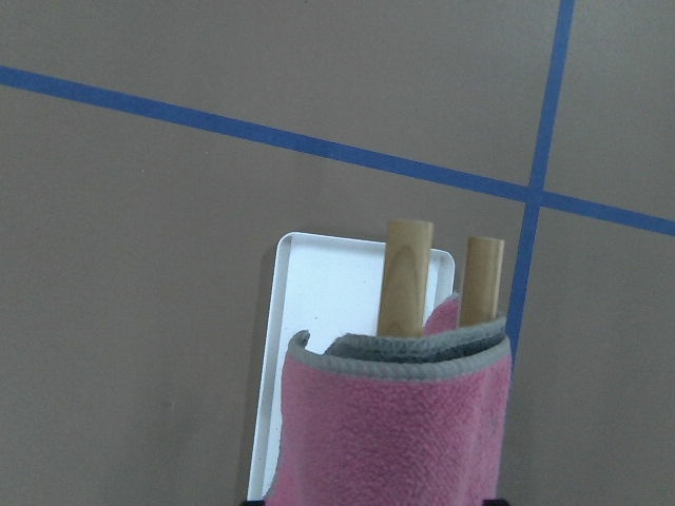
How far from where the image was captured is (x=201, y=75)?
0.276m

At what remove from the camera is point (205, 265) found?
27.6 cm

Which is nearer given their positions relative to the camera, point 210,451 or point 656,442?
point 210,451

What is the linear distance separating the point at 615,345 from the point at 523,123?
15.6 centimetres

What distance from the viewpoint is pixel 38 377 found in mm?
261

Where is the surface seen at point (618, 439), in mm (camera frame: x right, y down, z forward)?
(184, 120, 320)

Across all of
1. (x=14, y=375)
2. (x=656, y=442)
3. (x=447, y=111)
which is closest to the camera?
(x=14, y=375)

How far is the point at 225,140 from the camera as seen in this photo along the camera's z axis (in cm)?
27.8

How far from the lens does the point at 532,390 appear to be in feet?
1.015

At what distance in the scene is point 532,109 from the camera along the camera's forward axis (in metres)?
0.310

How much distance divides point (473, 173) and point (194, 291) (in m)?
0.181

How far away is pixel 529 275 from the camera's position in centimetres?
30.9

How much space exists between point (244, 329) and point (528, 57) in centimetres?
24.3

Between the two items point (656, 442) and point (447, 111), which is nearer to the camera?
point (447, 111)

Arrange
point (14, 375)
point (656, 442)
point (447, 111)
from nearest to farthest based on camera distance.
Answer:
point (14, 375)
point (447, 111)
point (656, 442)

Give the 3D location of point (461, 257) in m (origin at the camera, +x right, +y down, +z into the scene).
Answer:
(0.076, 0.001, 0.302)

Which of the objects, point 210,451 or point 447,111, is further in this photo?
point 447,111

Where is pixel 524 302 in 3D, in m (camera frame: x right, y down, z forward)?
(0.117, 0.029, 0.309)

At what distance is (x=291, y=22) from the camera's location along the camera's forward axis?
0.284 m

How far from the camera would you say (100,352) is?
266 mm

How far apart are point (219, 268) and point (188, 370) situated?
6.0 cm

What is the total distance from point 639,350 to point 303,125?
26.2 cm

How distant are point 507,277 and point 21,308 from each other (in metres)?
0.278
